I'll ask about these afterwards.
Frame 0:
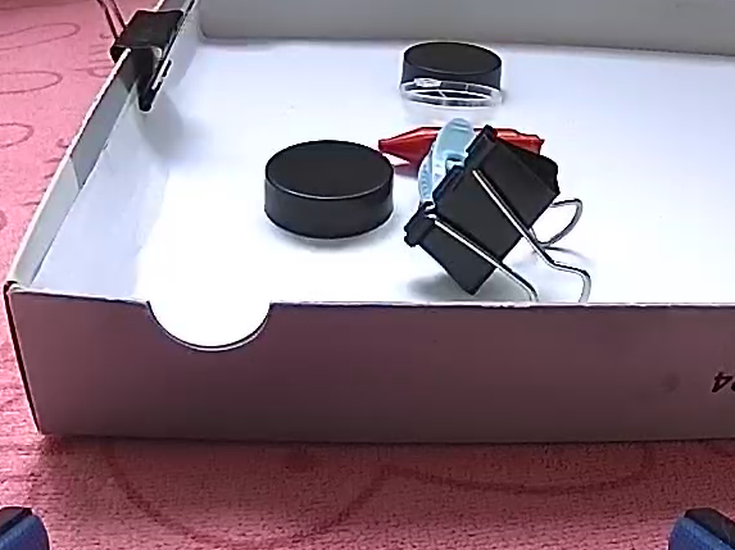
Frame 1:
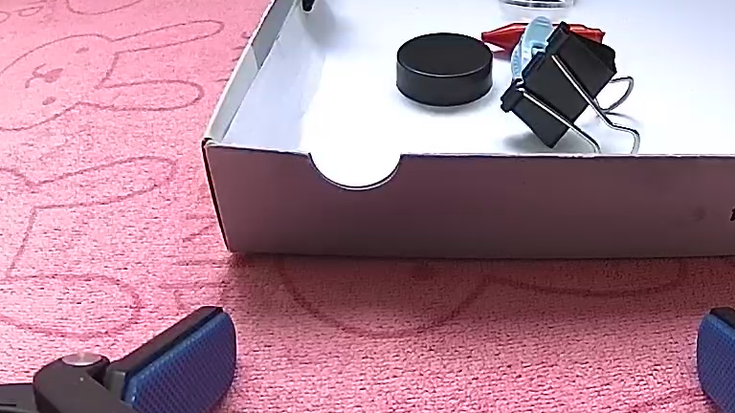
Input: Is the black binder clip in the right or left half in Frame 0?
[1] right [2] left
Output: 1
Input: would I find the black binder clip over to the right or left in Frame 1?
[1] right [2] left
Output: 1
